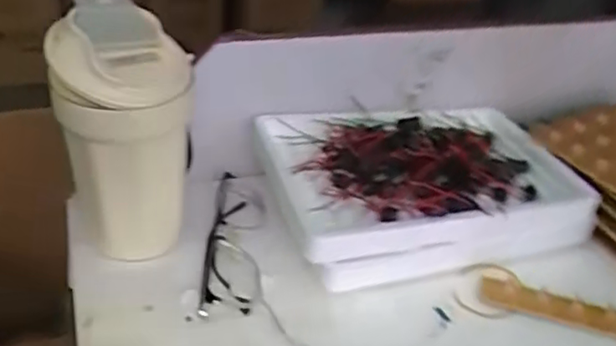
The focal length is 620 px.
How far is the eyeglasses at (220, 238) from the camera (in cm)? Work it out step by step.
Opposite edges: (227, 172), (206, 318)
True size ≈ 11.4 cm
Apparent size = √((227 − 206)² + (318 − 172)²) = 148 px
Depth = focal length × true size / apparent size = 620 × 11.4 / 148 = 47.8 cm
